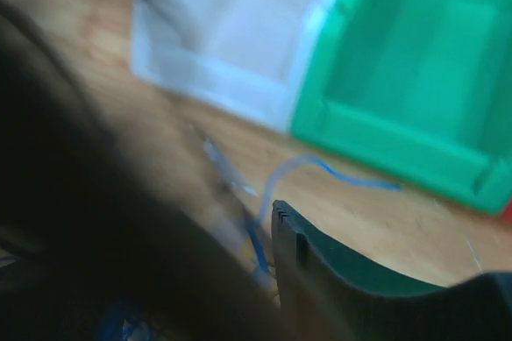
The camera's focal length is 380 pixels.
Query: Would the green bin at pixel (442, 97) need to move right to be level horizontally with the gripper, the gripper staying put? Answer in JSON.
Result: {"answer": false}
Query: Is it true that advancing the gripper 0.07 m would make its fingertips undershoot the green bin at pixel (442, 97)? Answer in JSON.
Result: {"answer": true}
